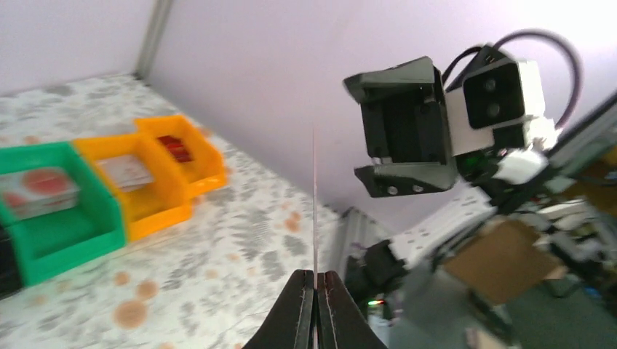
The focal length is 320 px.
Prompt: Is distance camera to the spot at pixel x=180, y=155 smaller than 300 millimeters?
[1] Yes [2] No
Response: [2]

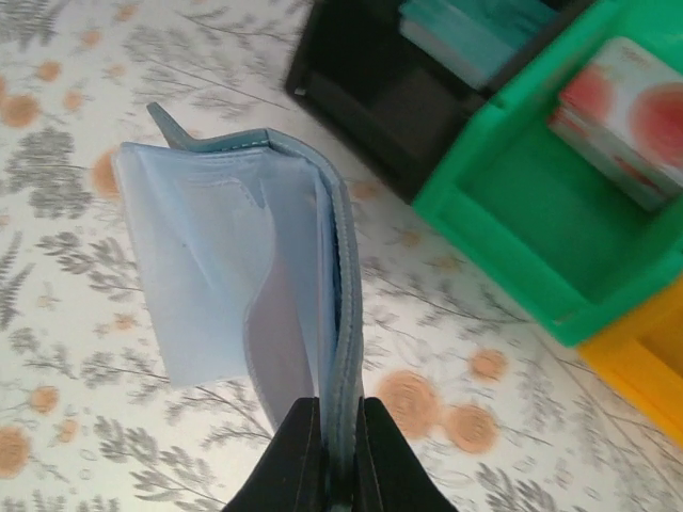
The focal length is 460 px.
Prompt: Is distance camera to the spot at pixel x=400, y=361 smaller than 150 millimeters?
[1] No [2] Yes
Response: [1]

